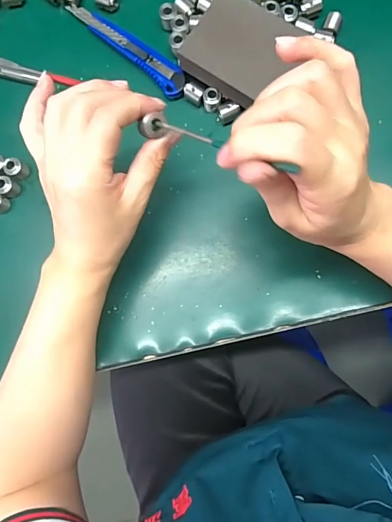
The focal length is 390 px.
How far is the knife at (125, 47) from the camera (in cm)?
35.8
